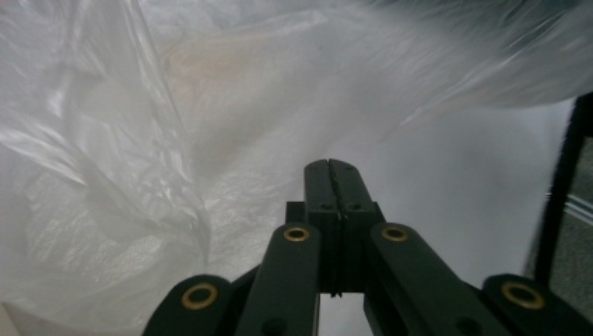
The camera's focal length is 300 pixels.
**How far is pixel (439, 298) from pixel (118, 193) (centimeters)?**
19.9 cm

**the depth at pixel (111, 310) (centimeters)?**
15.3 cm

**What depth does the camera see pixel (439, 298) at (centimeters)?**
5.3 cm

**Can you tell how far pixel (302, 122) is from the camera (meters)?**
0.241 m

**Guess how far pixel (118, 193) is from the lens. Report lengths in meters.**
0.194 m

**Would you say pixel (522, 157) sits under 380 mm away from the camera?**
yes

